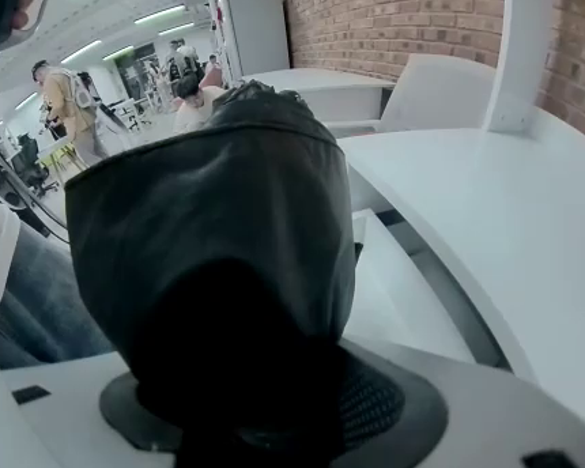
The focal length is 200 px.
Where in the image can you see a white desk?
[538, 242]

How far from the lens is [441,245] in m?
0.147

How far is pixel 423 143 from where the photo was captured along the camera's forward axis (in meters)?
0.261

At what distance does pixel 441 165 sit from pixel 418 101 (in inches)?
26.24

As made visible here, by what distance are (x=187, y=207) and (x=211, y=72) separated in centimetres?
315.2

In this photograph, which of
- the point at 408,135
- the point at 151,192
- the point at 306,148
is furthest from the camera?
the point at 408,135

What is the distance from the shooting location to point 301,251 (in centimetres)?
7.4

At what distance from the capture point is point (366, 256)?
0.370m

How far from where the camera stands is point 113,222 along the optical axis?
51mm

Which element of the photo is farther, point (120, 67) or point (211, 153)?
point (120, 67)

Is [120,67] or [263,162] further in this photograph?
[120,67]

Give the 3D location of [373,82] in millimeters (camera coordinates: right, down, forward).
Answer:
(372, -664, 782)

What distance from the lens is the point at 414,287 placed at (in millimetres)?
257

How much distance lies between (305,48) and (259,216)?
2139mm

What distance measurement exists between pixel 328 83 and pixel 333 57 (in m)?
0.702

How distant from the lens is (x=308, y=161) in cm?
7.6

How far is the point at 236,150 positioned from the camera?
0.061 meters

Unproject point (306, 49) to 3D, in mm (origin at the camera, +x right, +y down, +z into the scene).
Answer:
(166, -1582, 1452)
